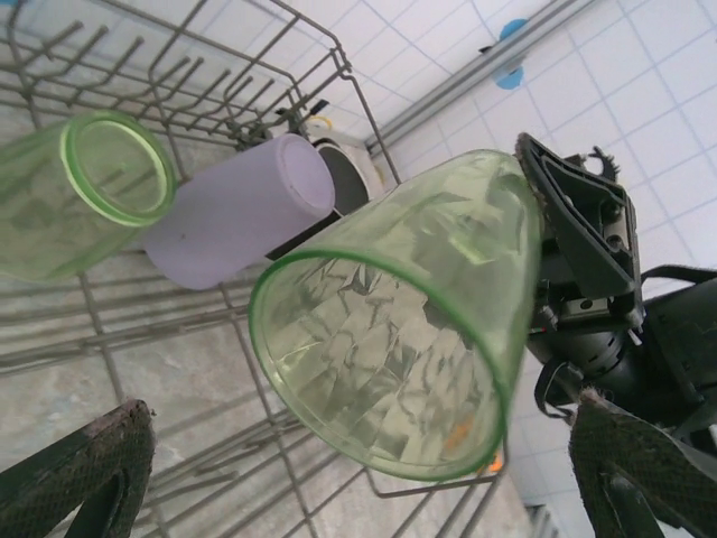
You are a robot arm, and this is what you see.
If the green cup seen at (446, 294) is handed over to where the green tumbler seen at (85, 182) sits, which way does it travel in the image, right or left? left
In a left-right mirrored copy of the photo, which side of the green cup is the lilac tumbler seen at (248, 204) on, left or right? right
In a depth image where larger numbers mean farther from the camera, which would have the larger value, the green tumbler seen at (85, 182) or the green cup? the green tumbler
Scanning the photo bottom row first and moving up, which gets encountered later, the green tumbler seen at (85, 182) or the green cup? the green tumbler
If this were one lens of a stereo pair, which would show the larger disparity between left and right images: the green cup or the lilac tumbler seen at (248, 204)? the green cup
If you listed the objects in the order a Hebrew reader scans a line, which comes last, the lilac tumbler seen at (248, 204) or the green tumbler seen at (85, 182)? the green tumbler
